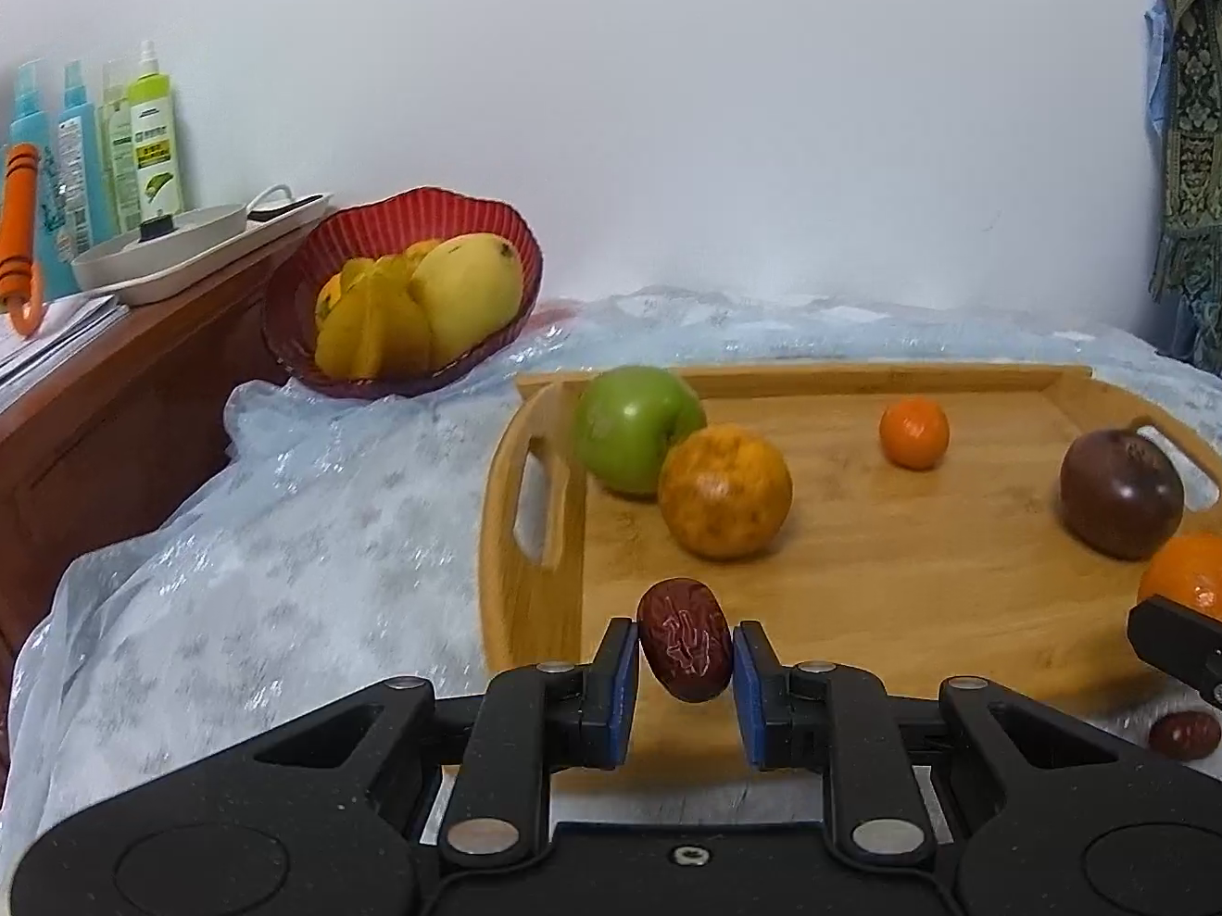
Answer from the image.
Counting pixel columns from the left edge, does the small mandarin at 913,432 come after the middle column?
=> yes
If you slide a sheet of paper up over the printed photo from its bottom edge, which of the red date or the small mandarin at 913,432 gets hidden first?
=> the red date
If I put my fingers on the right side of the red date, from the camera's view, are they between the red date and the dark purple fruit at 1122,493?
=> yes
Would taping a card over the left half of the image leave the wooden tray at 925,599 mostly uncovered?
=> yes
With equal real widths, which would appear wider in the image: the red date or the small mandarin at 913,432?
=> the red date
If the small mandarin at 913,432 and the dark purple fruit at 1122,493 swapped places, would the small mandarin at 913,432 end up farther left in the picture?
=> no
